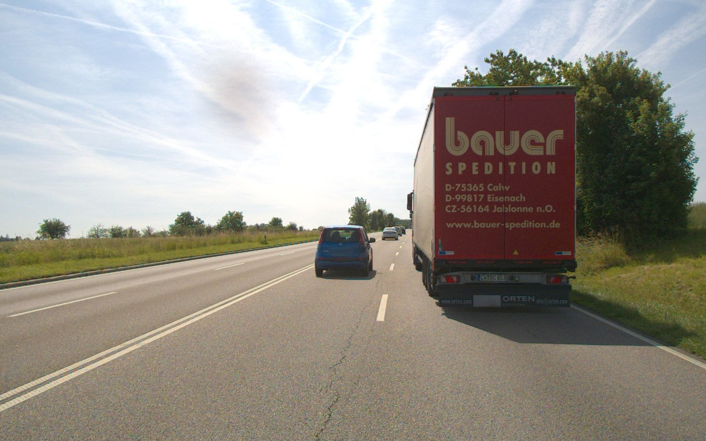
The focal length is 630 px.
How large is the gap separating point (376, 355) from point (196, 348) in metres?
2.31

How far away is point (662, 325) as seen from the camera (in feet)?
30.9

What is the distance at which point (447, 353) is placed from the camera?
25.0ft

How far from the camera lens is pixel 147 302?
12942 mm

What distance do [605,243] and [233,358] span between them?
50.6 feet

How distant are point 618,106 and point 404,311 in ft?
53.7

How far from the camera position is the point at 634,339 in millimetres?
8643

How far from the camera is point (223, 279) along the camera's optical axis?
18.7 metres

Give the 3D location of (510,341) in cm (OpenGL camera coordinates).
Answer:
(215, -158, -856)

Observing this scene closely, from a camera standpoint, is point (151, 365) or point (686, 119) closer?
point (151, 365)

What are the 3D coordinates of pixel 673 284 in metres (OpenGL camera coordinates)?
(7.32, -1.39, -14.29)

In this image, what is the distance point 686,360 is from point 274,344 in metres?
5.05

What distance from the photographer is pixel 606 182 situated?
71.0 feet

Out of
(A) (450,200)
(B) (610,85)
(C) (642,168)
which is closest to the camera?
(A) (450,200)

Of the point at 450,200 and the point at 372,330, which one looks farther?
the point at 450,200

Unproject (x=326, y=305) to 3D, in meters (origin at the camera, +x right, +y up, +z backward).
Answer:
(-0.53, -1.61, -12.39)

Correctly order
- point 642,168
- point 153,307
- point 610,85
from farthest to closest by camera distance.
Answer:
point 610,85 > point 642,168 > point 153,307

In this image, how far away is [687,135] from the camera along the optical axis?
19.8m

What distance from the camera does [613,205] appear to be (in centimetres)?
2078

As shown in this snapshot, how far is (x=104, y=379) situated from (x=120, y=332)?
3.07 m

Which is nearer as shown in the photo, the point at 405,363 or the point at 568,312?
the point at 405,363

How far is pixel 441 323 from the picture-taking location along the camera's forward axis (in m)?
10.2

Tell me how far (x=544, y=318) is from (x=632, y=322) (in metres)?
1.37
